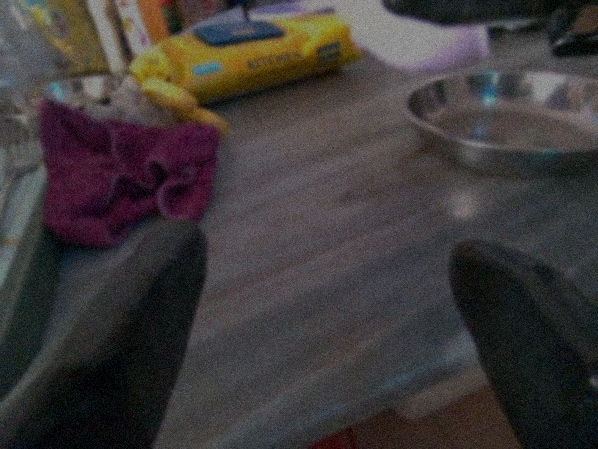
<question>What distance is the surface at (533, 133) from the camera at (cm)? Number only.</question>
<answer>26.3</answer>
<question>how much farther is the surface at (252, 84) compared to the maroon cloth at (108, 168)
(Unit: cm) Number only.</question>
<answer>15.9</answer>
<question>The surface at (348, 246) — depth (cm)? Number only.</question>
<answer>19.5</answer>
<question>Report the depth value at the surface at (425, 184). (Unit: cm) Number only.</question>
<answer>23.3</answer>
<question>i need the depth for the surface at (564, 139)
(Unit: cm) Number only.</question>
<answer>25.2</answer>
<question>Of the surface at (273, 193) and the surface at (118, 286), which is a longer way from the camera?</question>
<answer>surface at (273, 193)</answer>
